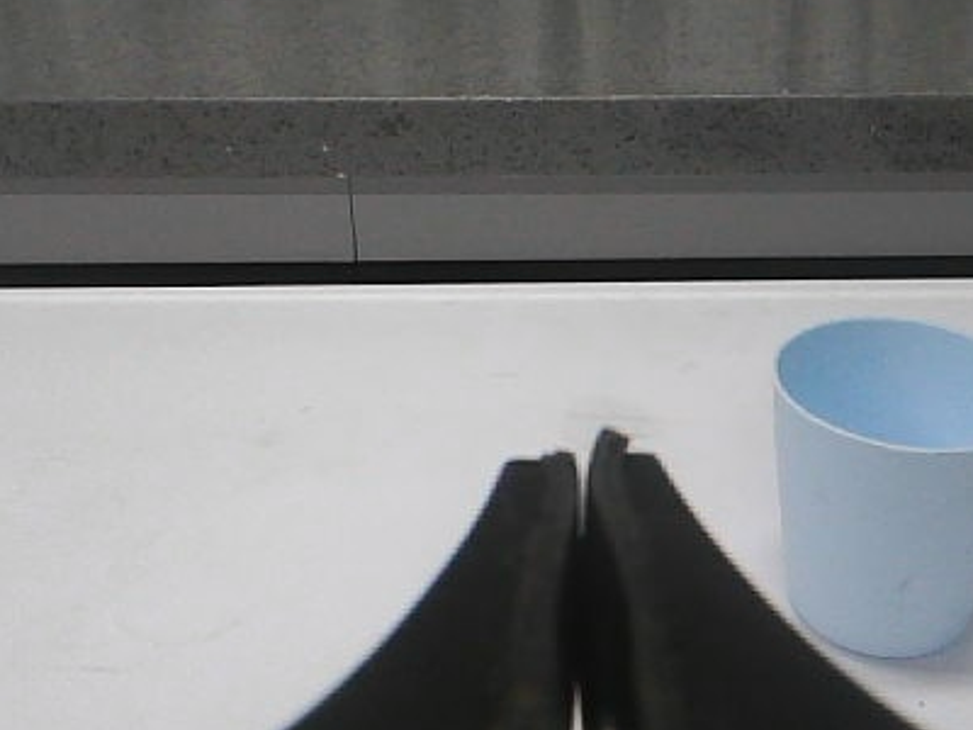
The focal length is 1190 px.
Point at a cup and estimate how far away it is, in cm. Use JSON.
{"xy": [906, 485], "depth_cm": 32.7}
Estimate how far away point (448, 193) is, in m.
0.580
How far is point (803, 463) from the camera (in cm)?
34.7
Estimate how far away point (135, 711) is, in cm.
34.0
